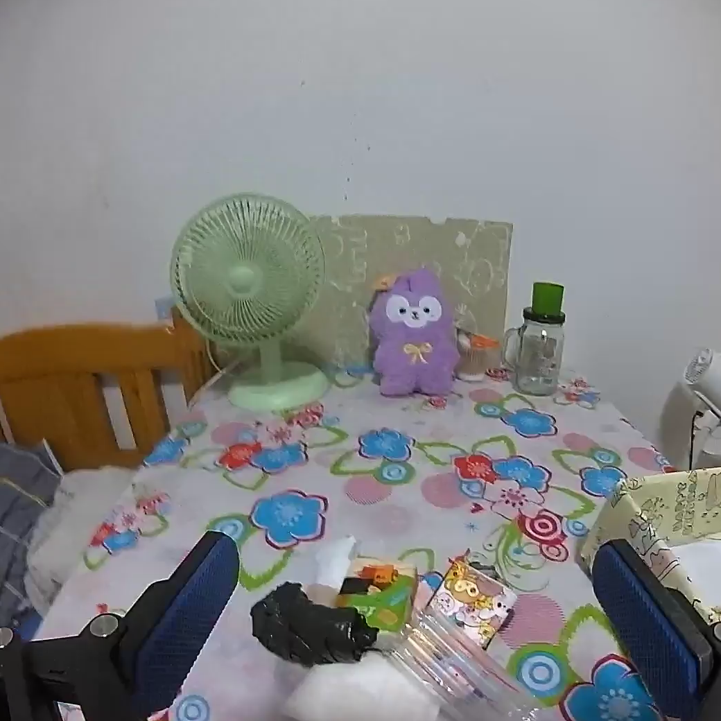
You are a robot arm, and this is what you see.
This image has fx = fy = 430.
The estimated width of the purple plush toy seen at 410,318 is 12.5 cm.
The cartoon tissue packet seen at 472,600 has a depth from the camera of 26.2 cm.
The camera is separated from the green lid seen at 545,293 by 63.7 cm.
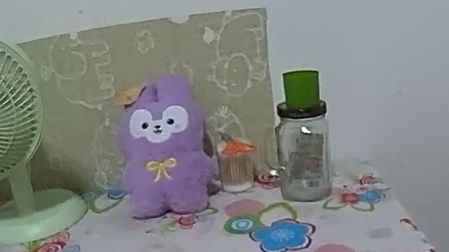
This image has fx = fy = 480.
The purple plush toy seen at 168,168 has a depth from the camera of 68.3 cm.
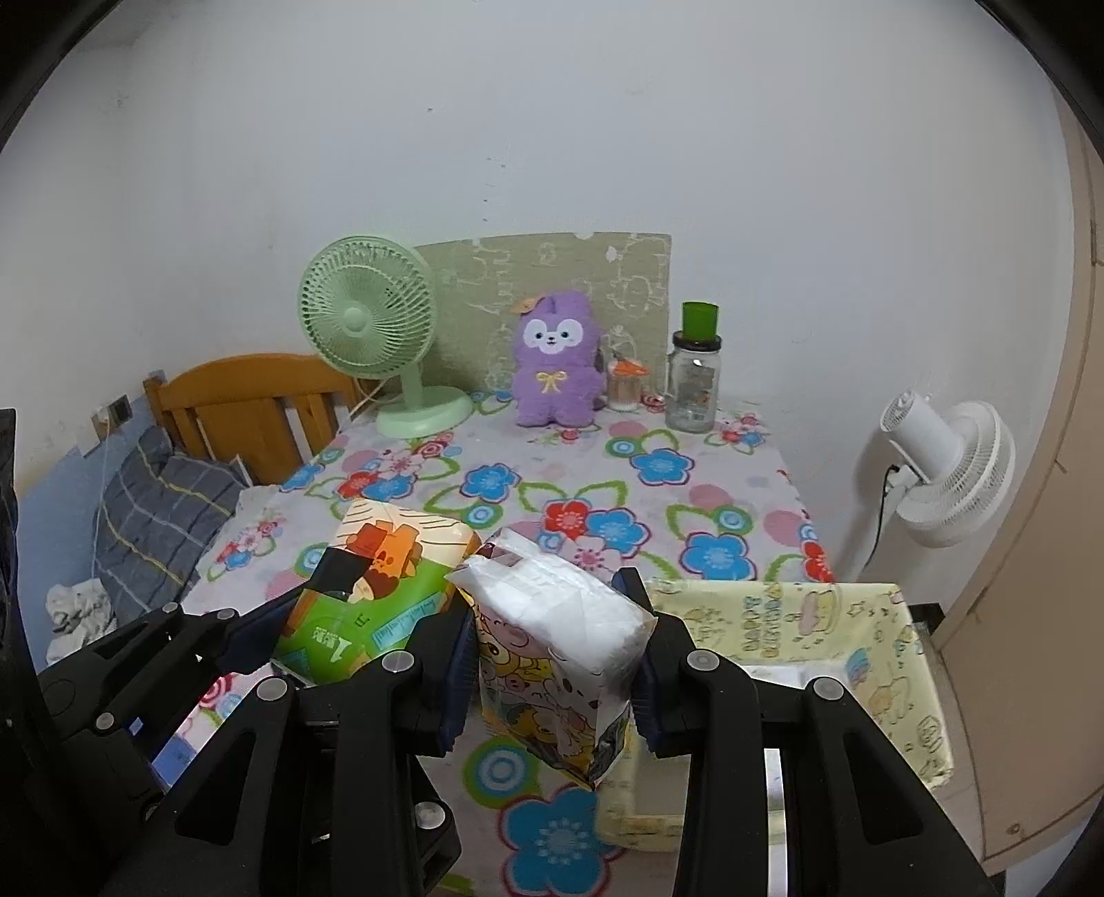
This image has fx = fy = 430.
The yellow cartoon-print box seen at 853,633 has a depth from the camera of 23.4 cm.
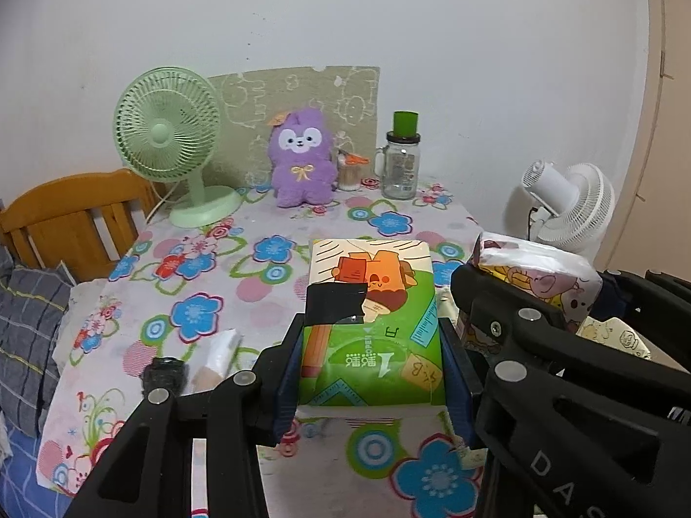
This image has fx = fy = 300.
The purple plush toy seen at 300,141 has a depth from the camera of 57.9 cm.
